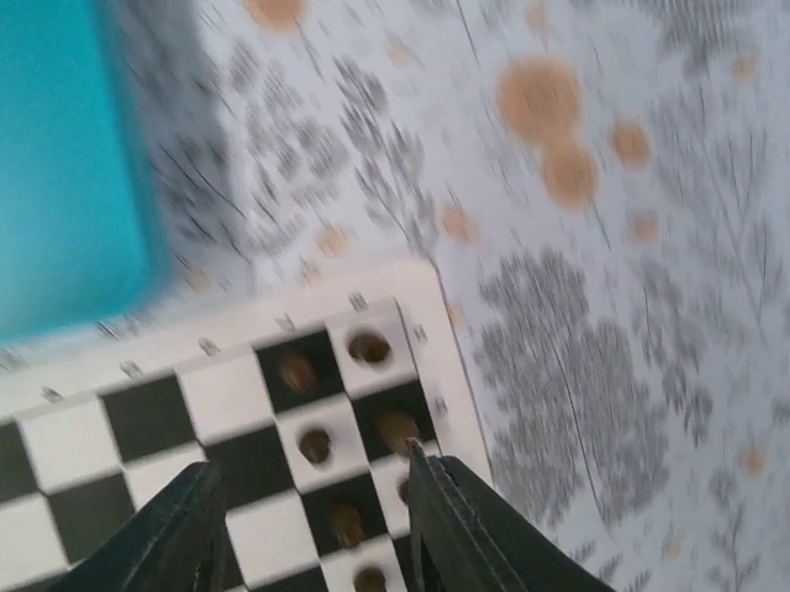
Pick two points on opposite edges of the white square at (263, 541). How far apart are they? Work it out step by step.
Real size ≈ 3.6 cm
Endpoints: (235, 551), (308, 527)
Apparent size = √((308 − 235)² + (551 − 527)²) = 77 px
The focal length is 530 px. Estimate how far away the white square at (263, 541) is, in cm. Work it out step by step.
Depth = focal length × real size ÷ apparent size = 530 × 3.6 ÷ 77 = 24.8 cm
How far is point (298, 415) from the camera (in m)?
0.26
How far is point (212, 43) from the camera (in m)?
0.25
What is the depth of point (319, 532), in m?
0.26
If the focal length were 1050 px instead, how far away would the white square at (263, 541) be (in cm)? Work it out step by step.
Depth = focal length × real size ÷ apparent size = 1050 × 3.6 ÷ 77 = 49.1 cm
